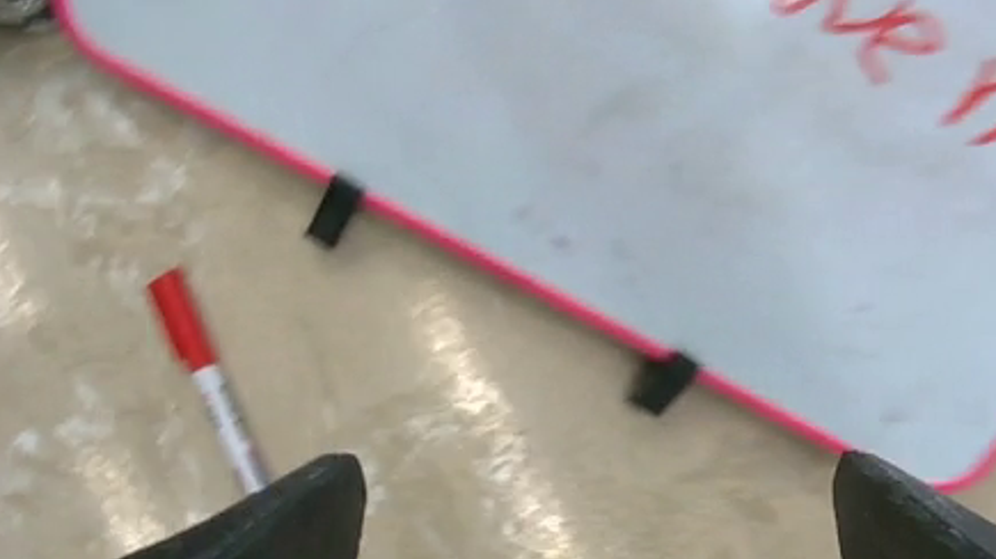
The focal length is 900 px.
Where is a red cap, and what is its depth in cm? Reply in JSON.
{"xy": [170, 296], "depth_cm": 35.4}
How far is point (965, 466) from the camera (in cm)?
39.1
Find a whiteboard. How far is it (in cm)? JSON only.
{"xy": [843, 101], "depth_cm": 32.9}
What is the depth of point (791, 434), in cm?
41.8
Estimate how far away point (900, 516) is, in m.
0.12
